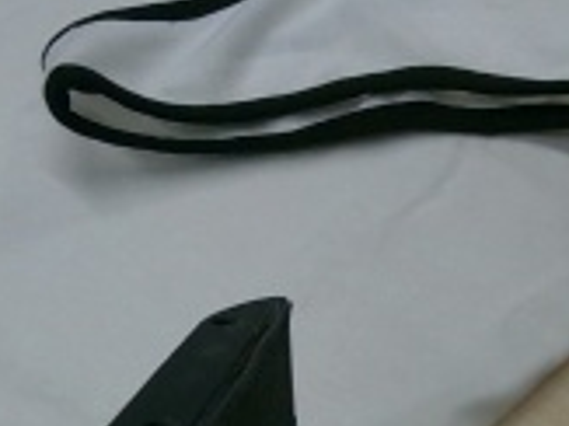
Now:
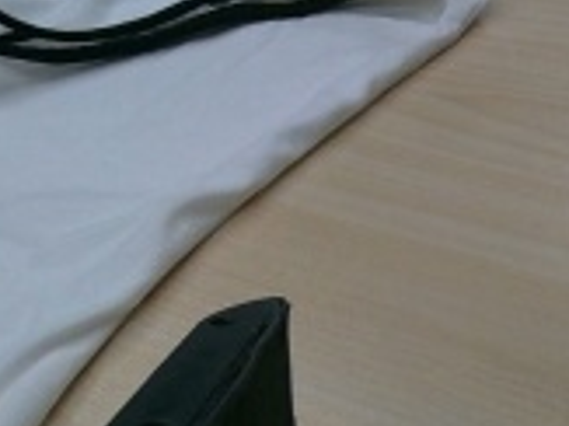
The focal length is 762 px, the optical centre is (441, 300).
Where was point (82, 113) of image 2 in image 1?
[199, 256]
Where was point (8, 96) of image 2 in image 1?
[110, 193]
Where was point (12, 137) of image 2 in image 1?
[110, 280]
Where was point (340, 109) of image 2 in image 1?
[539, 358]
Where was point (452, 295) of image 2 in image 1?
out of view
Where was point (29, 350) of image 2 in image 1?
out of view
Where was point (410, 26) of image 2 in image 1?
out of view
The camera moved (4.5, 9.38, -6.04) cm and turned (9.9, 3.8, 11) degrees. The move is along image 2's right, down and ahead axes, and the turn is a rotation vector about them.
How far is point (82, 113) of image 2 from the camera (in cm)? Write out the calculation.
In image 1: (199, 256)
Lens distortion: small
With the camera's turn undone = (199, 256) rotated by (-9.9, -3.8, -11) degrees = (148, 442)
Shift in y = 442 - 113 = 329 px
Pixels from centre = 442 - 300 = 142 px
Depth = (focal length · move down - pixels from centre · move ahead) / shift = (762 · 9.38 - 142 · (-6.04)) / 329 = (7147.56 - (-857.68)) / 329 = 8005.24 / 329 = 24.3 cm
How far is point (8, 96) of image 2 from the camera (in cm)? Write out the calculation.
In image 1: (110, 193)
Lens distortion: small
With the camera's turn undone = (110, 193) rotated by (-9.9, -3.8, -11) degrees = (47, 395)
Shift in y = 395 - 96 = 299 px
Pixels from centre = 395 - 300 = 95 px
Depth = (focal length · move down - pixels from centre · move ahead) / shift = (762 · 9.38 - 95 · (-6.04)) / 299 = (7147.56 - (-573.8)) / 299 = 7721.36 / 299 = 25.8 cm
